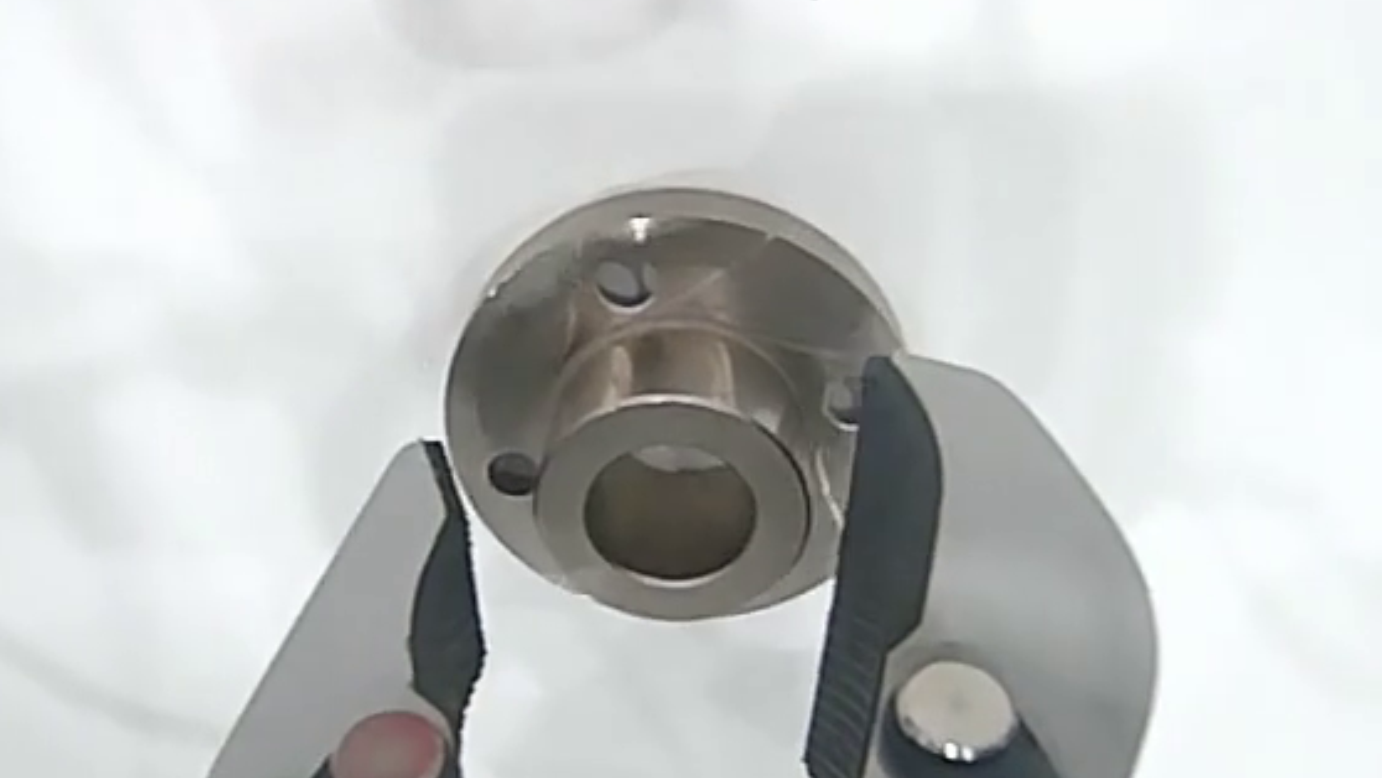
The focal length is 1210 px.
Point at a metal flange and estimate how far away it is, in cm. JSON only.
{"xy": [637, 330], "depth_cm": 13.0}
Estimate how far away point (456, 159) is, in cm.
13.3
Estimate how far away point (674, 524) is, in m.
0.13
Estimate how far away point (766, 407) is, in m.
0.12
